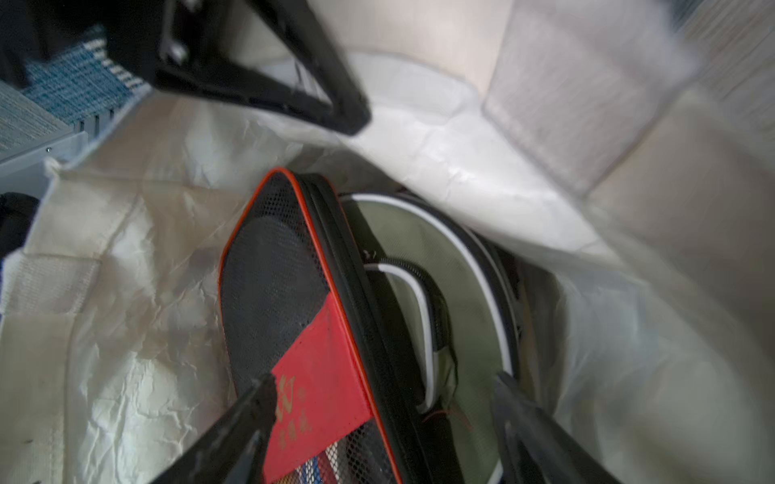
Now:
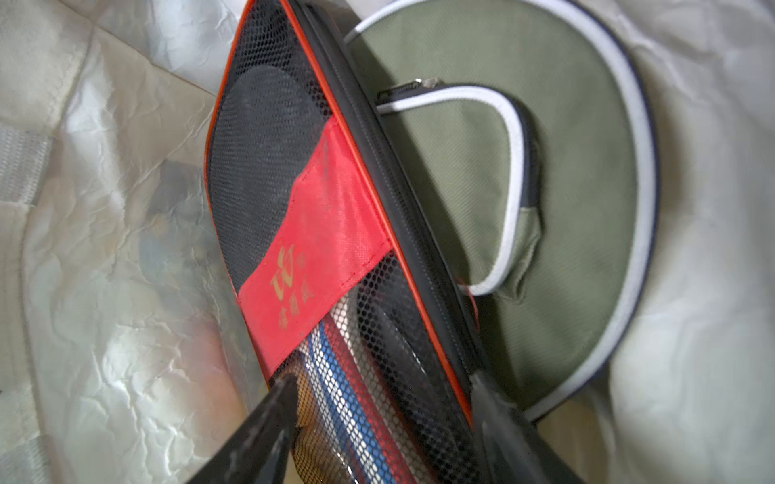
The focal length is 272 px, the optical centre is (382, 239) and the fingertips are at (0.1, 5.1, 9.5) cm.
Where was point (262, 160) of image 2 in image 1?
[270, 292]
